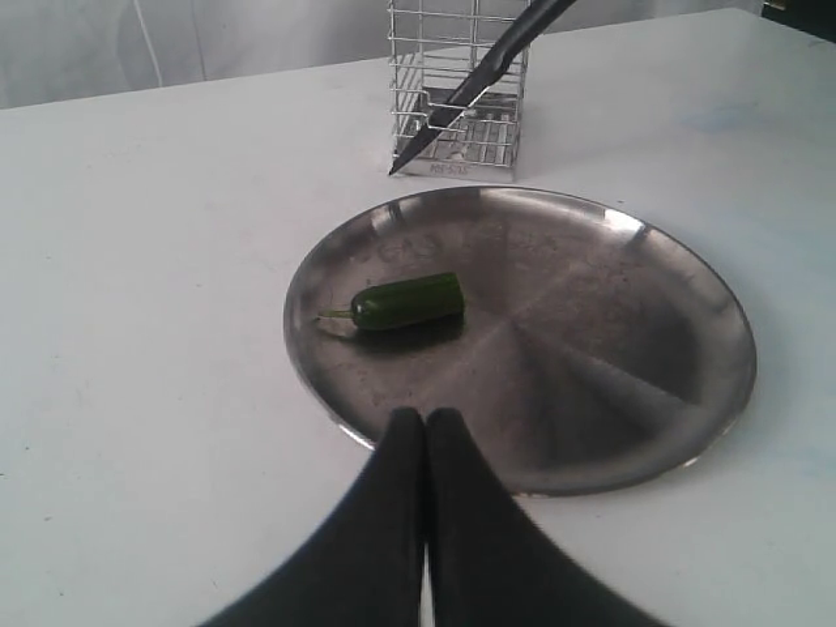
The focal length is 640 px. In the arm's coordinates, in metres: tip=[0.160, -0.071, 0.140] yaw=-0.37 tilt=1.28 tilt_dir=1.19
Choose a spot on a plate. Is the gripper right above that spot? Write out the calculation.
Plate: at (588, 340)
Going straight down, the gripper lands: below the image
Offset right in the image ≈ 0.100 m
Offset up in the image ≈ 0.193 m
Image right, in the arm's axes = (cos(yaw), sin(yaw)) = (cos(-0.37), sin(-0.37)) = (0.932, -0.362)
Image up, in the arm's axes = (-sin(yaw), cos(yaw)) = (0.362, 0.932)
Move = offset right × image right + offset up × image up = 0.100 × (0.932, -0.362) + 0.193 × (0.362, 0.932) = (0.163, 0.144) m
Goal = tip + move = (0.160, -0.071) + (0.163, 0.144) = (0.323, 0.073) m
Distance to move = √(0.163² + 0.144²) = 0.217 m
Lined up (within 0.02 m)? 0.217 ≥ 0.02, so no
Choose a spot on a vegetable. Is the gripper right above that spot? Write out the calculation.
Vegetable: at (408, 301)
Going straight down, the gripper lands: below the image
Offset right in the image ≈ -0.002 m
Offset up in the image ≈ 0.203 m
Image right, in the arm's axes = (cos(yaw), sin(yaw)) = (cos(-0.37), sin(-0.37)) = (0.932, -0.362)
Image up, in the arm's axes = (-sin(yaw), cos(yaw)) = (0.362, 0.932)
Move = offset right × image right + offset up × image up = -0.002 × (0.932, -0.362) + 0.203 × (0.362, 0.932) = (0.072, 0.190) m
Goal = tip + move = (0.160, -0.071) + (0.072, 0.190) = (0.232, 0.119) m
Distance to move = √(0.072² + 0.190²) = 0.203 m
Lined up (within 0.02 m)? 0.203 ≥ 0.02, so no
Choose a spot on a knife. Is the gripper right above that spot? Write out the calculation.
Knife: at (477, 81)
Going straight down, the gripper lands: below the image
Offset right in the image ≈ 0.044 m
Offset up in the image ≈ 0.390 m
Image right, in the arm's axes = (cos(yaw), sin(yaw)) = (cos(-0.37), sin(-0.37)) = (0.932, -0.362)
Image up, in the arm's axes = (-sin(yaw), cos(yaw)) = (0.362, 0.932)
Move = offset right × image right + offset up × image up = 0.044 × (0.932, -0.362) + 0.390 × (0.362, 0.932) = (0.182, 0.348) m
Goal = tip + move = (0.160, -0.071) + (0.182, 0.348) = (0.342, 0.277) m
Distance to move = √(0.182² + 0.348²) = 0.393 m
Lined up (within 0.02 m)? 0.393 ≥ 0.02, so no
